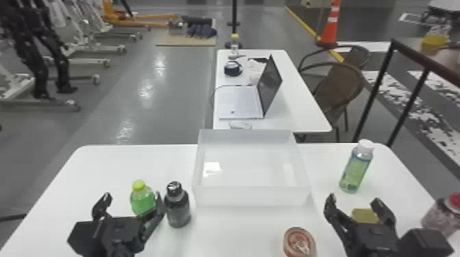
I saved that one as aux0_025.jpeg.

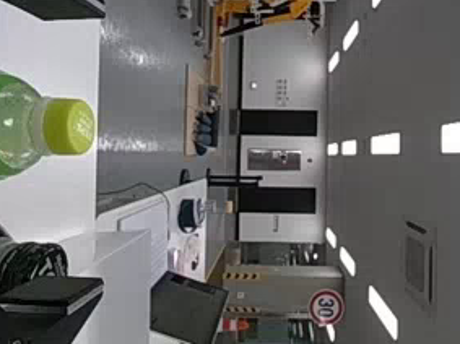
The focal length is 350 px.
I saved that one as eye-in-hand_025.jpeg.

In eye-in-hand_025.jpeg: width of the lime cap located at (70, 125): 25 mm
